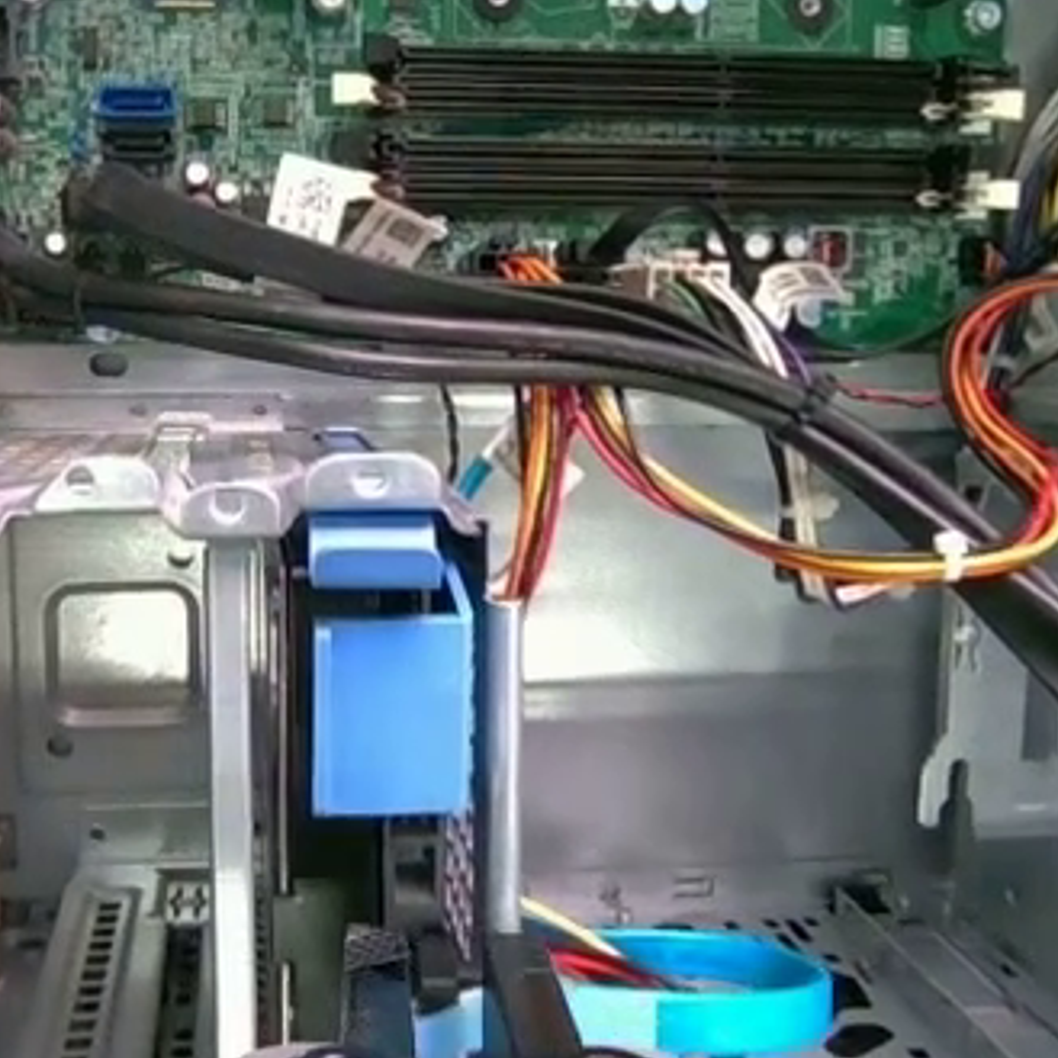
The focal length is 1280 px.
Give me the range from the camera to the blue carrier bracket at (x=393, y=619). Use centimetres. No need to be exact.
The depth of the blue carrier bracket at (x=393, y=619) is 17 centimetres.
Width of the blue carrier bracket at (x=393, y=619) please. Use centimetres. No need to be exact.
The breadth of the blue carrier bracket at (x=393, y=619) is about 2 centimetres.
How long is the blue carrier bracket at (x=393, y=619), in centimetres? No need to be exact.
The span of the blue carrier bracket at (x=393, y=619) along its longest direction is 4 centimetres.
